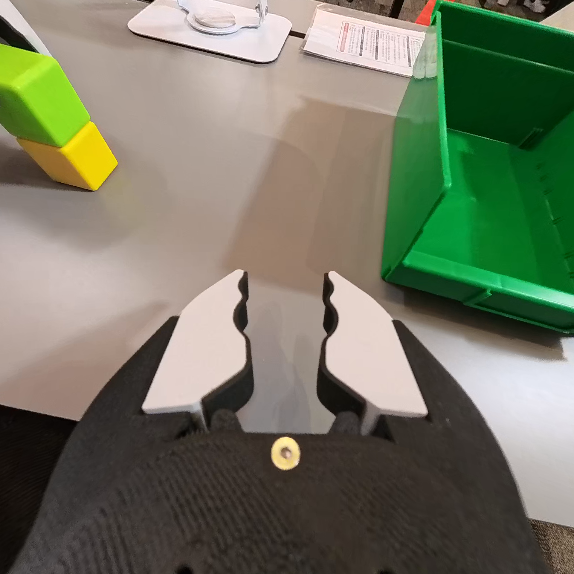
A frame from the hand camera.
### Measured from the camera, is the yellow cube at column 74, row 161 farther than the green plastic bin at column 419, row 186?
Yes.

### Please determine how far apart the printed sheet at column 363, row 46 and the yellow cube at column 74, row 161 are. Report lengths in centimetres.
Best guess: 48.3 centimetres.

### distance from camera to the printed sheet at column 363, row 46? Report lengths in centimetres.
It's roughly 41.1 centimetres from the lens.

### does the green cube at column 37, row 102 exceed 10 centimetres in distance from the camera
Yes.

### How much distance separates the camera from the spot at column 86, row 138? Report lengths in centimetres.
20.0 centimetres or so.

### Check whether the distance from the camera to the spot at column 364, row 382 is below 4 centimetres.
No.

